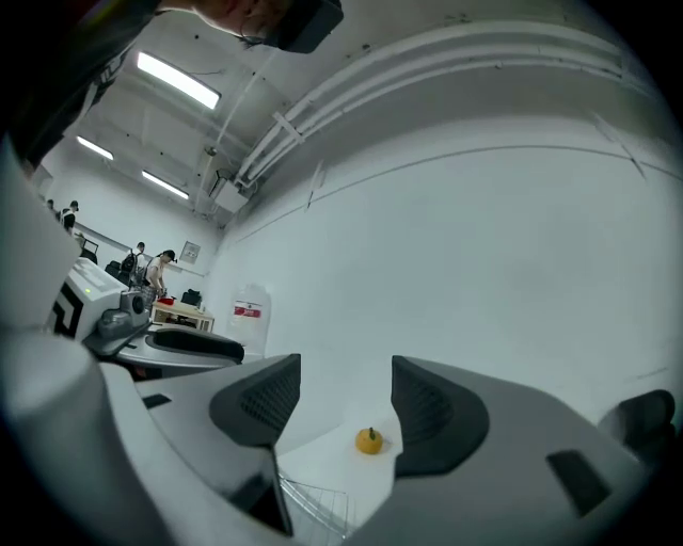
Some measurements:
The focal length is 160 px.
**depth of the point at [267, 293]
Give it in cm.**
125.9 centimetres

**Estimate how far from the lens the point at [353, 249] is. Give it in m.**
0.893 metres

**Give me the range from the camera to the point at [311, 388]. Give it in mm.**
736 millimetres

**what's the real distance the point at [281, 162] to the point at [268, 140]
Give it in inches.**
43.1 inches

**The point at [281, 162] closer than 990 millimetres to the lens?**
no

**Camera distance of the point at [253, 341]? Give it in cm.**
104.0 centimetres

